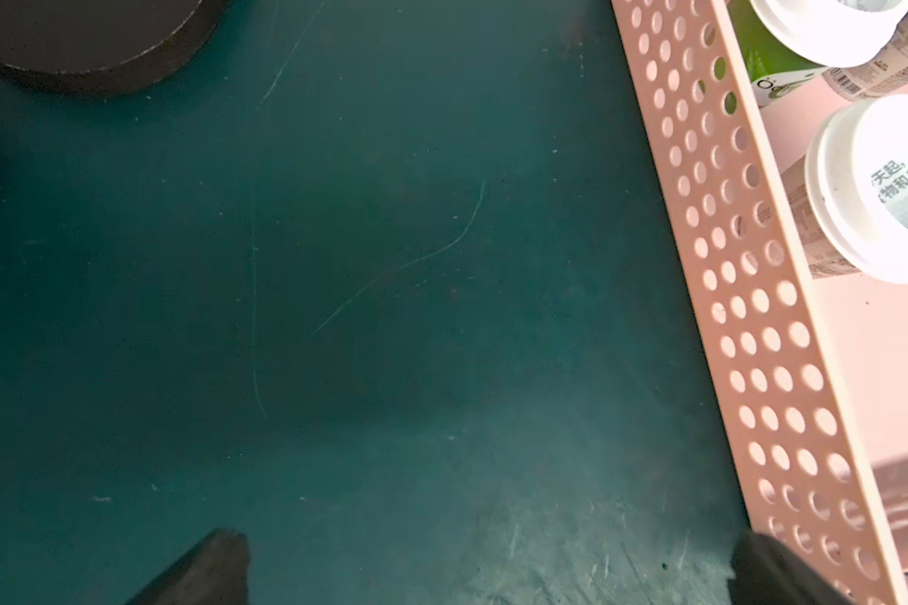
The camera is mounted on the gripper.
gripper pushed 7 cm where it points... still short of the basket @ (754, 278)?
[1] No
[2] Yes
-> [2] Yes
Tell me whether the basket @ (754, 278) is left or right of the end effector.
[1] right
[2] left
-> [1] right
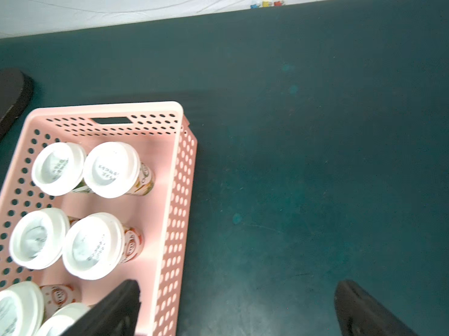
gripper pushed 40 cm where it points... still short of the yogurt cups @ (111, 169)?
[1] Yes
[2] No
-> [2] No
Tell me whether the yogurt cups @ (111, 169) is left or right of the end effector.
[1] left
[2] right
-> [1] left
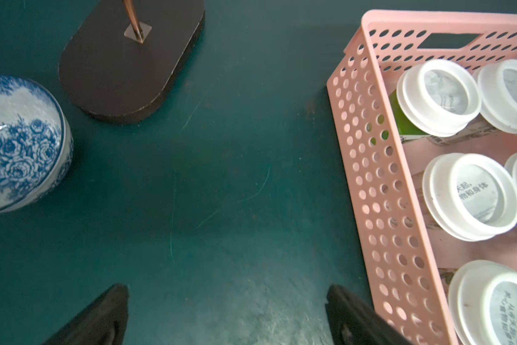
gripper pushed 9 cm where it points... still short of the dark stand @ (133, 64)?
[1] No
[2] Yes
-> [2] Yes
Tell me whether the dark stand @ (133, 64) is left or right of the end effector.
[1] right
[2] left
-> [2] left
